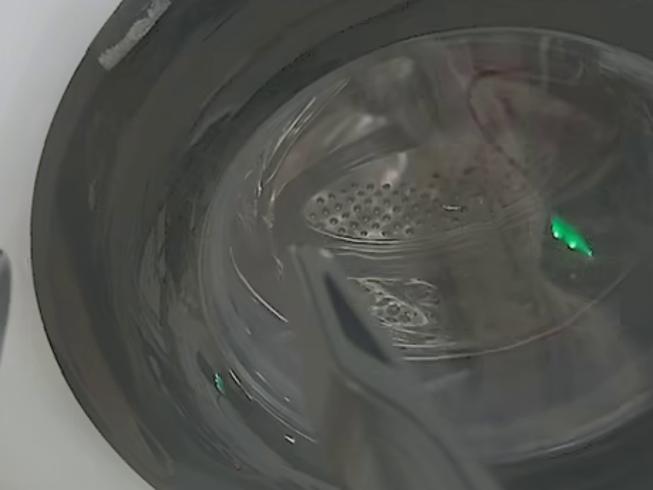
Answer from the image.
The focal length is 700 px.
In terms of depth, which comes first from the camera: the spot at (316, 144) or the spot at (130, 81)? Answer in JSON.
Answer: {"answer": "spot at (130, 81)"}
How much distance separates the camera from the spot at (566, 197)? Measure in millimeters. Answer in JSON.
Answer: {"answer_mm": 463}
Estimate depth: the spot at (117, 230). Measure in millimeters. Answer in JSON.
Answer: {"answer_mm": 399}
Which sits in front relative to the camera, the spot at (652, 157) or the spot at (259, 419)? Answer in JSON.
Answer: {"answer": "spot at (652, 157)"}
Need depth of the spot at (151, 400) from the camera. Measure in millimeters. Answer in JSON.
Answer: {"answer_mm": 461}
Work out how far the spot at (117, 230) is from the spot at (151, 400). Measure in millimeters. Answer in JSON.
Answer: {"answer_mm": 130}
